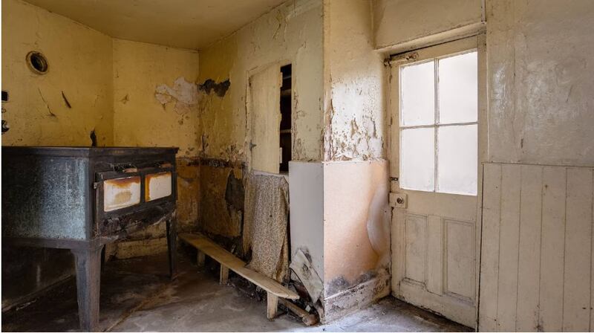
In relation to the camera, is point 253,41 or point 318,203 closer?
point 318,203

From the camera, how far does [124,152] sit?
230 centimetres

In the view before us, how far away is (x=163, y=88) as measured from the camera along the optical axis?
12.4ft

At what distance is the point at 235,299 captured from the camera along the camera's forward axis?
8.70 feet

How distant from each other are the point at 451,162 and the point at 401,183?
42cm

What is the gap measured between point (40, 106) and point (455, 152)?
3.27 meters

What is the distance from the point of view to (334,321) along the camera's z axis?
233 centimetres

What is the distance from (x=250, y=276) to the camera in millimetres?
2564

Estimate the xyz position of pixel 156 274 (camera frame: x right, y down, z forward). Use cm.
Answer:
(-134, 103, 314)

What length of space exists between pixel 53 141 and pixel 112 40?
130cm

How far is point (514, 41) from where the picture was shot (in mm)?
1861

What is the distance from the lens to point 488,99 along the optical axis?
77.9 inches

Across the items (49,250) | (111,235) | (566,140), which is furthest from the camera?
(49,250)

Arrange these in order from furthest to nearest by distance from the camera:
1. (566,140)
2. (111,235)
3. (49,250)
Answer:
(49,250), (111,235), (566,140)

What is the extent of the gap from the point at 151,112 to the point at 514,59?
3.42 metres

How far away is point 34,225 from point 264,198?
1.57 meters

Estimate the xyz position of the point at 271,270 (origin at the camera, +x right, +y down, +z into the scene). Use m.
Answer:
(-0.20, 0.83, 2.64)

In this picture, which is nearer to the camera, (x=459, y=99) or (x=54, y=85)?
(x=459, y=99)

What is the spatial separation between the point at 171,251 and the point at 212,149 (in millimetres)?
1254

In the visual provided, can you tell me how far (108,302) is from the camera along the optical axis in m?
2.55

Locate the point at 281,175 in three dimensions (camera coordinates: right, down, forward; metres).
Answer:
(-0.13, 0.07, 2.66)

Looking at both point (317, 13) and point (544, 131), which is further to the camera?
point (317, 13)

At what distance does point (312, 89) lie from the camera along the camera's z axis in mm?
2377
